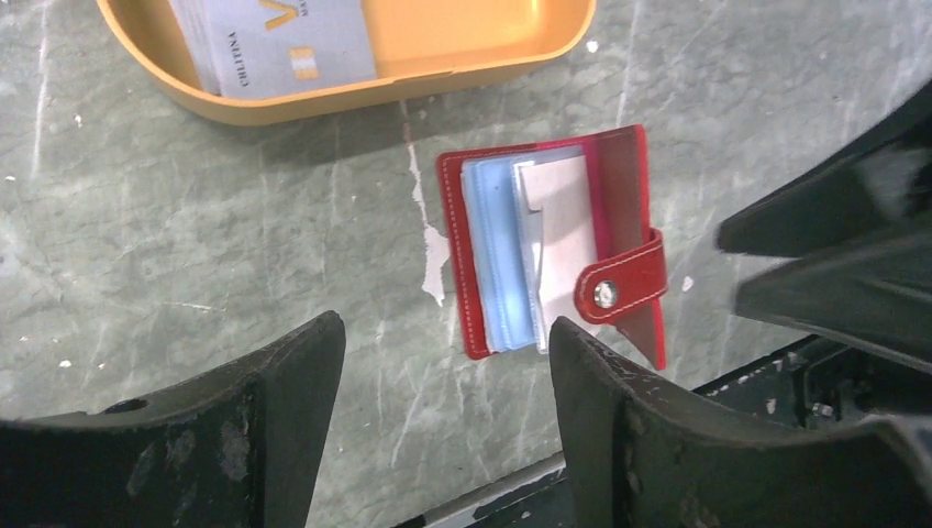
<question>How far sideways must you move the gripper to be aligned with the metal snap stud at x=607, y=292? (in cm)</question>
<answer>right 5.3</answer>
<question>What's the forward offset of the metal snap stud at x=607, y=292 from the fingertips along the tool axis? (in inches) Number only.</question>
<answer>0.5</answer>
